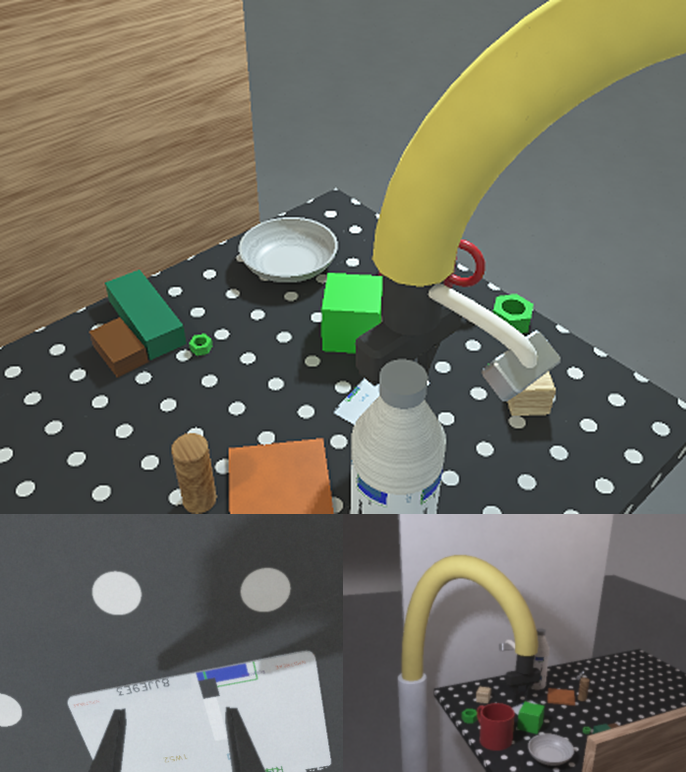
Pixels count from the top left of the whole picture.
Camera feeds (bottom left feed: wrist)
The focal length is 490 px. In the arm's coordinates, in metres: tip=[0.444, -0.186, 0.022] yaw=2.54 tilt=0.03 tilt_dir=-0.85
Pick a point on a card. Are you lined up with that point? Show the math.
Card: pixel (195, 728)
Going straight down, the gripper lands at: (176, 682)
Gap right in the image ≈ 0.006 m
Gap up in the image ≈ -0.020 m
Image right, in the arm's axes = (cos(yaw), sin(yaw)) = (cos(2.54), sin(2.54)) = (-0.824, 0.566)
Image up, in the arm's axes = (-sin(yaw), cos(yaw)) = (-0.566, -0.824)
Move = gap right × image right + gap up × image up = 0.006 × (-0.824, 0.566) + (-0.020) × (-0.566, -0.824) = (0.006, 0.020) m
Goal = tip + move = (0.444, -0.186) + (0.006, 0.020) = (0.450, -0.166) m
Length of the move = √(0.006² + 0.020²) = 0.021 m
Lined up (within 0.02 m)? 0.021 ≥ 0.02, so no
